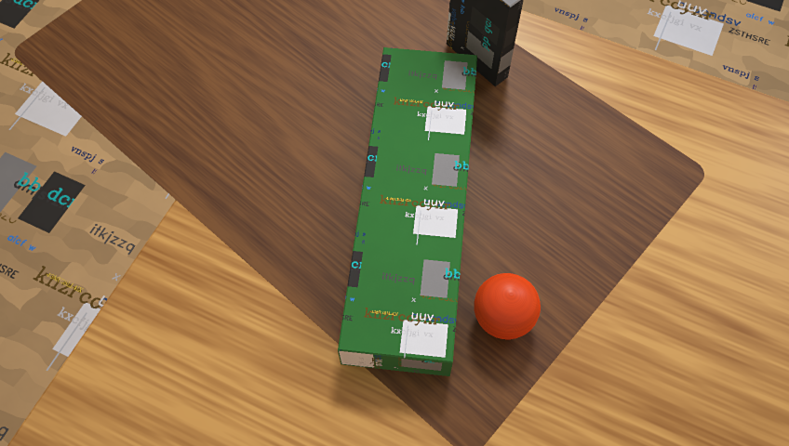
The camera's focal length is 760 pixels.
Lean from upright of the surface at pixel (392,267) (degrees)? approximately 90 deg
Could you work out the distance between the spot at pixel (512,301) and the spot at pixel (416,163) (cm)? approximately 11.4 centimeters
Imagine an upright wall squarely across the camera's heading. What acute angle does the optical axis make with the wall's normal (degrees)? approximately 63 deg
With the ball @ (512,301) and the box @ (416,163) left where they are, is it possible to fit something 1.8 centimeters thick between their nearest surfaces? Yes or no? no
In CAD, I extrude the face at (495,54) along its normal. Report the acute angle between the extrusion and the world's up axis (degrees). approximately 90 deg
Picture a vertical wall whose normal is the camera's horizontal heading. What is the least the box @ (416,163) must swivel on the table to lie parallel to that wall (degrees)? approximately 84 deg
